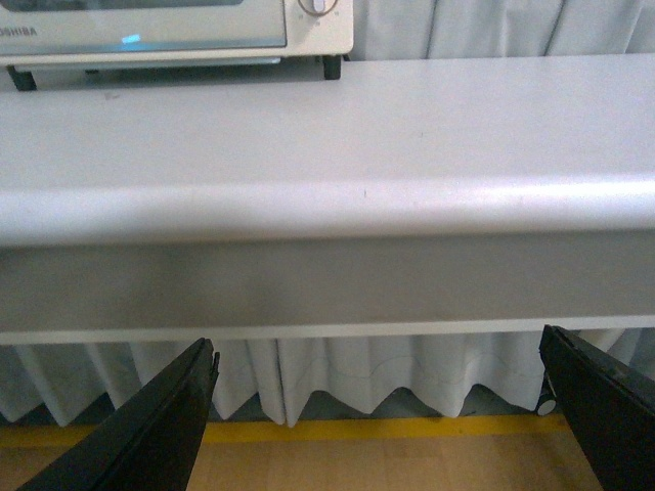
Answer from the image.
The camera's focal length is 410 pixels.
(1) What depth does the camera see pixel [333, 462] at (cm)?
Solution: roughly 85.1 cm
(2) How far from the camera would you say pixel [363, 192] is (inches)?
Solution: roughly 8.4 in
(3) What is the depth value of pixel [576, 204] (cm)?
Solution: roughly 21.0 cm
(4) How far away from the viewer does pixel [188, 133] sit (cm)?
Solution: roughly 30.1 cm
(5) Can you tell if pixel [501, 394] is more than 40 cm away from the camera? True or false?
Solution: true
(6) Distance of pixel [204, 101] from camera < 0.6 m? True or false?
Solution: true
